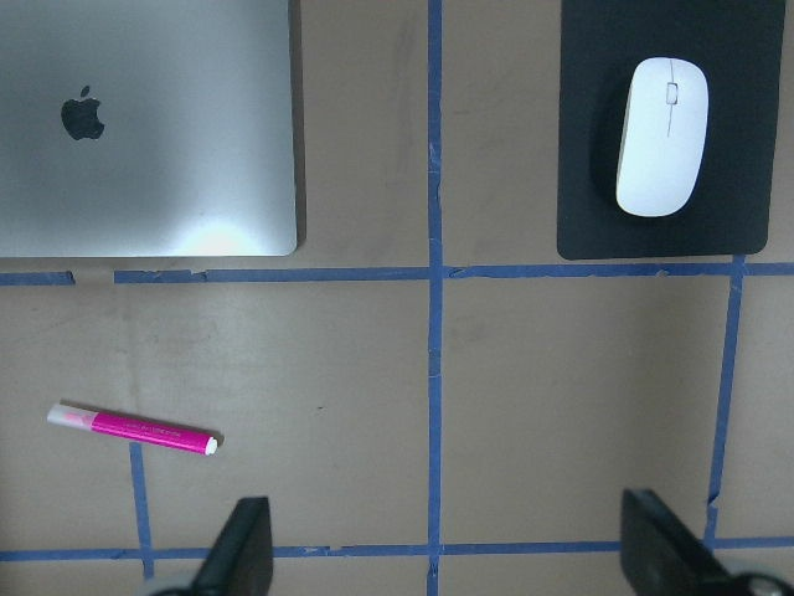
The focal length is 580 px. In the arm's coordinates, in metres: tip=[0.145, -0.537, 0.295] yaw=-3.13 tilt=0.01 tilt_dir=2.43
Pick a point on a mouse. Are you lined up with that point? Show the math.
Mouse: pixel (663, 138)
Spot straight below the gripper: (412, 325)
Offset right in the picture ≈ 0.181 m
Offset up in the picture ≈ 0.137 m
Picture right, in the arm's axes = (cos(yaw), sin(yaw)) = (cos(-3.13), sin(-3.13)) = (-1.000, -0.012)
Picture up, in the arm's axes = (-sin(yaw), cos(yaw)) = (0.012, -1.000)
Move = offset right * picture right + offset up * picture up = 0.181 * (-1.000, -0.012) + 0.137 * (0.012, -1.000) = (-0.179, -0.139) m
Goal = tip + move = (0.145, -0.537) + (-0.179, -0.139) = (-0.034, -0.676) m
Length of the move = sqrt((-0.179)^2 + (-0.139)^2) = 0.227 m
Lined up (within 0.02 m)? 0.227 >= 0.02, so no
